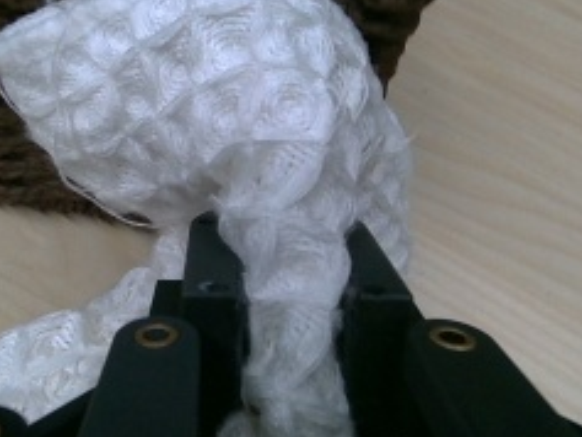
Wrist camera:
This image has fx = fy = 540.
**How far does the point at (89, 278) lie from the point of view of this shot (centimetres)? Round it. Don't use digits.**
Seventeen centimetres.

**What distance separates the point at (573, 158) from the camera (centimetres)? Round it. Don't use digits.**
Twenty-four centimetres.

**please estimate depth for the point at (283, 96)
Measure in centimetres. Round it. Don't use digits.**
Eight centimetres.

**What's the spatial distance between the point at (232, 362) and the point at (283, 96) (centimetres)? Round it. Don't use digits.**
Four centimetres.

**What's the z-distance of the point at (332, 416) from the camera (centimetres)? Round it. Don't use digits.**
Eight centimetres.

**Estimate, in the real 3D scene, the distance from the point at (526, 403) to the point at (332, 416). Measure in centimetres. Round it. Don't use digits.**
Three centimetres.

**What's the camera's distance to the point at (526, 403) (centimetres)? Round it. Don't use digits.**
Six centimetres.

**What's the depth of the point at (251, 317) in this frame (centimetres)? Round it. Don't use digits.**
Eight centimetres.

